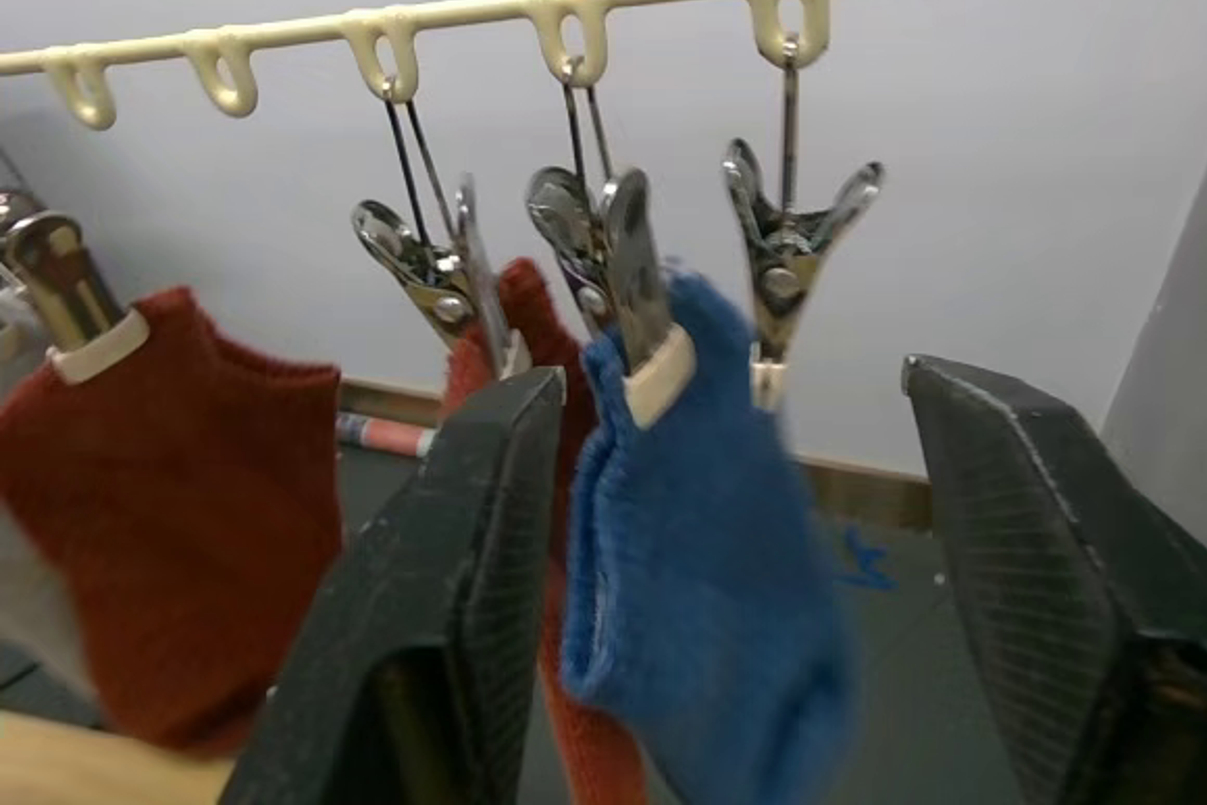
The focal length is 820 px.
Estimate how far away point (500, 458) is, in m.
0.076
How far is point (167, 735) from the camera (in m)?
0.297
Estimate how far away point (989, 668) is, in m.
0.079
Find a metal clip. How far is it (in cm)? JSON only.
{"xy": [787, 242], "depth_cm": 18.3}
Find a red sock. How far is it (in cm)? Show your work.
Pixel: (169, 481)
Opposite edges: (86, 648), (236, 346)
Span in pixels = √((236 − 86)² + (648 − 346)²) = 337 px
Physical span ≈ 11.0 cm
Depth = focal length × physical span ÷ span in pixels = 820 × 11.0 ÷ 337 = 26.8 cm
